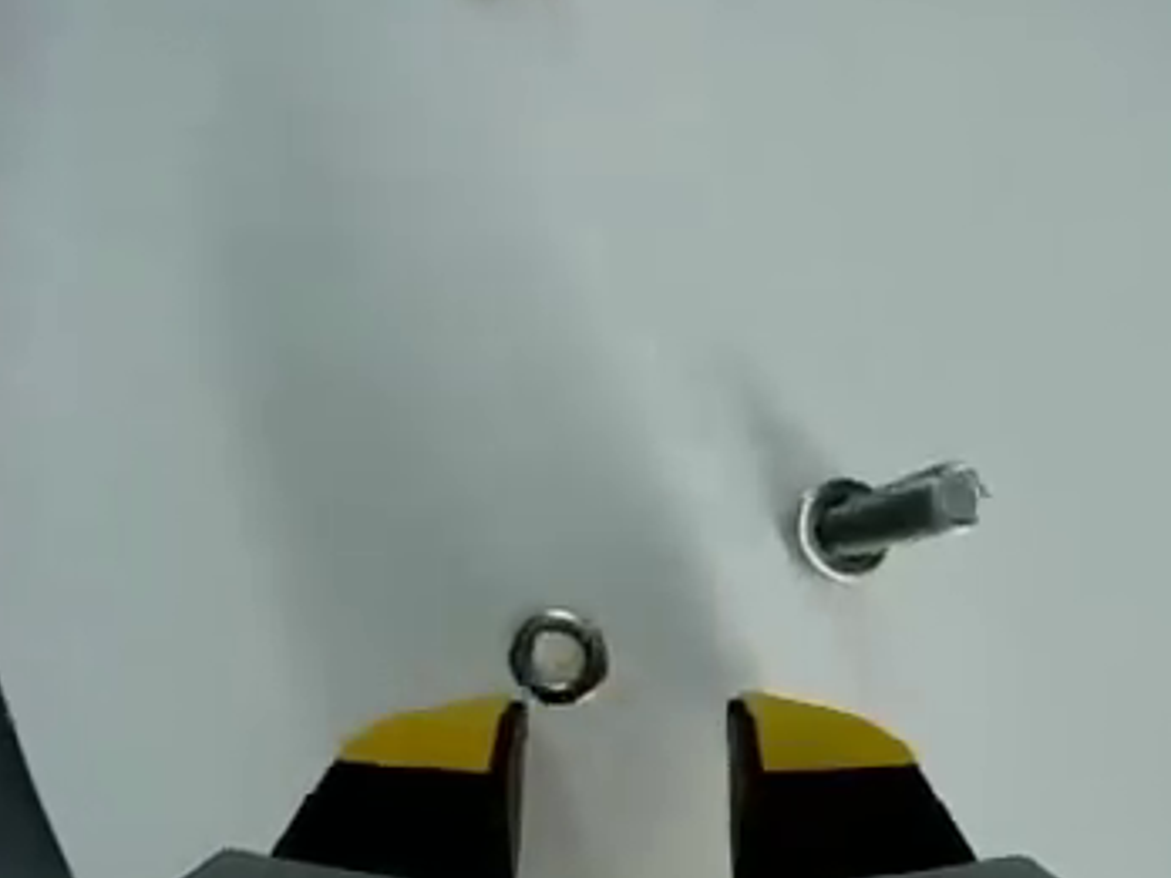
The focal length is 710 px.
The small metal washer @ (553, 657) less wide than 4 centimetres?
Yep.

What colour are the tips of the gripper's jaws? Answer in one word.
Yellow

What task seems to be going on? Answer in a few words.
Picking up small metal hardware

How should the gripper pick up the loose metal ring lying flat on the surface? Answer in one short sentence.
Lower the open jaws around the ring and close them gently on its outer edges.

